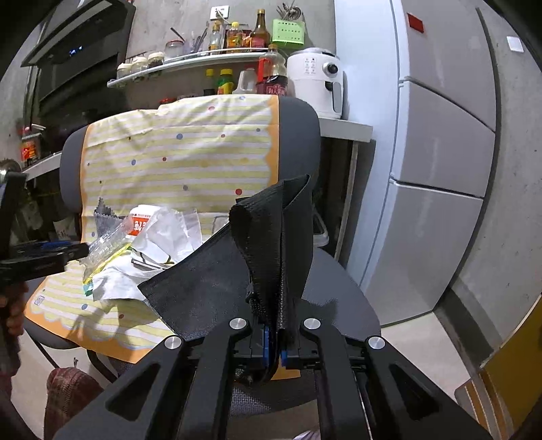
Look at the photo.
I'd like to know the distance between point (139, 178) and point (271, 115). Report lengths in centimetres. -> approx 34.5 centimetres
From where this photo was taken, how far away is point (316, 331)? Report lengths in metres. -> The depth is 0.073 metres.
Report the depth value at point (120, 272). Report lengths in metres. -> That's 0.235 metres.
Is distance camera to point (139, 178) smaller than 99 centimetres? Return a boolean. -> True
